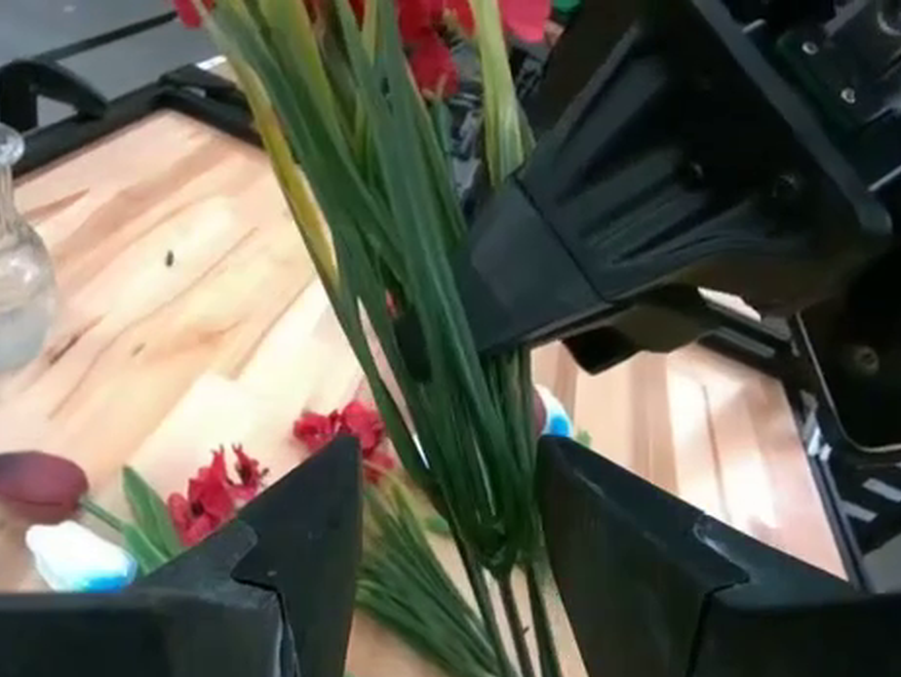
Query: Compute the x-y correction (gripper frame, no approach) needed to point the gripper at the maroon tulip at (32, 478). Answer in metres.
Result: left: 0.184 m, down: 0.103 m
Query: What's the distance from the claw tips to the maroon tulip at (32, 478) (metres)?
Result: roughly 0.269 m
